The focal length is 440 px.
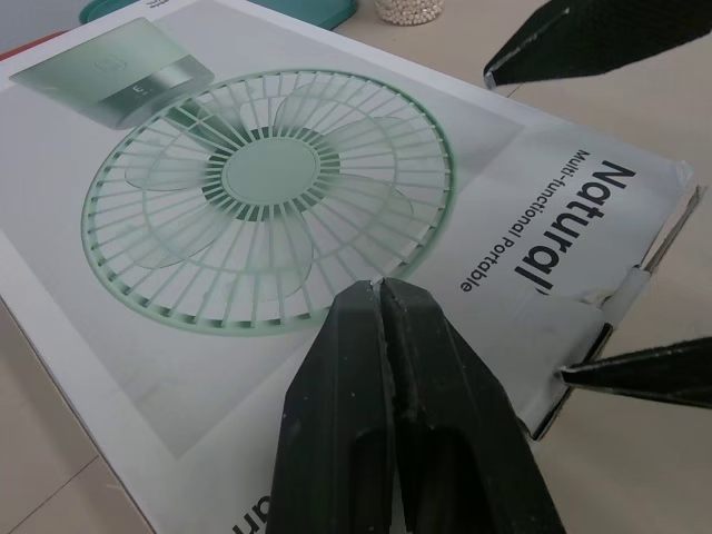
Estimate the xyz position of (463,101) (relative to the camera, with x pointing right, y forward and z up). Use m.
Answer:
(0.035, 0.143, 0.055)

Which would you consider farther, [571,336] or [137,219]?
[137,219]

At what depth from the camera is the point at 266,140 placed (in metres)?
0.138

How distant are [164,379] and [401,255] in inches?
2.42

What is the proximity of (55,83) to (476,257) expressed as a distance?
17.3cm

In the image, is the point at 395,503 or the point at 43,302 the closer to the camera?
the point at 395,503

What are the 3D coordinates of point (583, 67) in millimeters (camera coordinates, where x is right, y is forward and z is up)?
(60, 115, 54)

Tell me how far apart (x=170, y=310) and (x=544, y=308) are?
8.7cm

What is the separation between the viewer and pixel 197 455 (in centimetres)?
8.3

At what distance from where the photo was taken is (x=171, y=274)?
109 mm

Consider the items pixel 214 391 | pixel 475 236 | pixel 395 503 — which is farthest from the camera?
pixel 475 236

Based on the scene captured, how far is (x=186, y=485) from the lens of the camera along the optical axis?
80mm

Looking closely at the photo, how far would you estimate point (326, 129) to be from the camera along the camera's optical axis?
5.52 inches

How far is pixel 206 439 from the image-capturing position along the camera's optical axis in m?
0.085

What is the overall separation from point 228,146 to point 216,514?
104 mm

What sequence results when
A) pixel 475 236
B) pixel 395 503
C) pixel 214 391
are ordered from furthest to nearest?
pixel 475 236 > pixel 214 391 > pixel 395 503

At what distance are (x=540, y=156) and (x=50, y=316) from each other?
0.136m

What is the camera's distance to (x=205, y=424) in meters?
0.087

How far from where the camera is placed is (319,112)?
14.5 centimetres

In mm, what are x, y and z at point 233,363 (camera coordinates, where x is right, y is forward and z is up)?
(-27, 95, -20)

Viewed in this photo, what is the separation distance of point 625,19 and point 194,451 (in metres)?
0.135

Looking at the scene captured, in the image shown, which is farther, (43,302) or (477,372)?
(43,302)

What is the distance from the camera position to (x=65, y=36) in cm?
19.1
